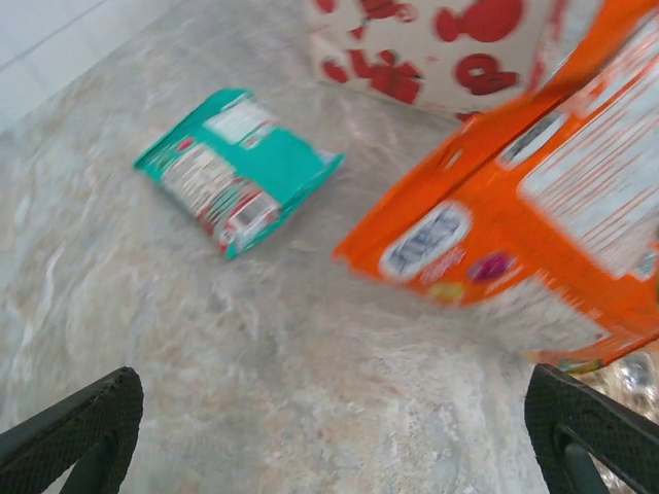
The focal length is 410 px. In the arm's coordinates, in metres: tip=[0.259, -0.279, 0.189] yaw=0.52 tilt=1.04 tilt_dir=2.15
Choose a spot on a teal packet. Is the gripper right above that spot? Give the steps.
Teal packet: pixel (239, 170)
Going straight down, the gripper lands at: (361, 455)
Error right in the picture ≈ -0.091 m
Error up in the picture ≈ 0.209 m
Picture right, in the arm's axes = (cos(yaw), sin(yaw)) = (cos(0.52), sin(0.52)) = (0.868, 0.497)
Picture up, in the arm's axes = (-sin(yaw), cos(yaw)) = (-0.497, 0.868)
Move = error right * picture right + error up * picture up = -0.091 * (0.868, 0.497) + 0.209 * (-0.497, 0.868) = (-0.183, 0.136) m
Goal = tip + move = (0.259, -0.279) + (-0.183, 0.136) = (0.076, -0.143) m
Length of the move = sqrt((-0.183)^2 + 0.136^2) = 0.228 m
Lined up (within 0.02 m)? 0.228 >= 0.02, so no
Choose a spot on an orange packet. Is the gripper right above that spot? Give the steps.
Orange packet: pixel (529, 215)
Going straight down, the gripper lands at: (361, 455)
Error right in the picture ≈ 0.067 m
Error up in the picture ≈ 0.062 m
Picture right, in the arm's axes = (cos(yaw), sin(yaw)) = (cos(0.52), sin(0.52)) = (0.868, 0.497)
Picture up, in the arm's axes = (-sin(yaw), cos(yaw)) = (-0.497, 0.868)
Move = error right * picture right + error up * picture up = 0.067 * (0.868, 0.497) + 0.062 * (-0.497, 0.868) = (0.027, 0.087) m
Goal = tip + move = (0.259, -0.279) + (0.027, 0.087) = (0.286, -0.192) m
Length of the move = sqrt(0.027^2 + 0.087^2) = 0.091 m
Lined up (within 0.02 m)? 0.091 >= 0.02, so no
